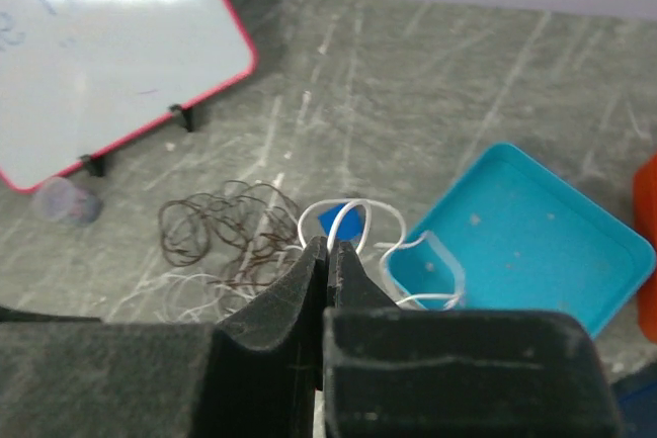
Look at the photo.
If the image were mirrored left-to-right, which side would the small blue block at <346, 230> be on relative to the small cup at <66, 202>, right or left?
Left
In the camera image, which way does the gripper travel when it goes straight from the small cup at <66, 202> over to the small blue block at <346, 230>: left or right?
Right
